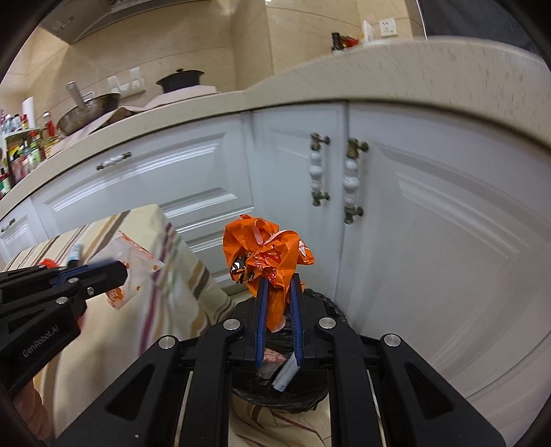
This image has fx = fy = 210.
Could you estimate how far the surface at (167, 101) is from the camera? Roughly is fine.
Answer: 0.53 m
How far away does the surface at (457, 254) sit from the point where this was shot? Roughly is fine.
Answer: 0.15 m
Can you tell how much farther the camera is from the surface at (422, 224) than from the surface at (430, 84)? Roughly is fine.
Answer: 0.09 m
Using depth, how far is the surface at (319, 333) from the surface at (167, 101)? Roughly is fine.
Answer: 0.75 m
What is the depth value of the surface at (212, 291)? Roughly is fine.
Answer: 0.53 m
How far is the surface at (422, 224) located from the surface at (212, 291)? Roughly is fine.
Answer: 0.50 m
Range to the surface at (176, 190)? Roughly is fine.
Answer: 0.57 m
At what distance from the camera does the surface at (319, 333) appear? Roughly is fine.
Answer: 0.07 m
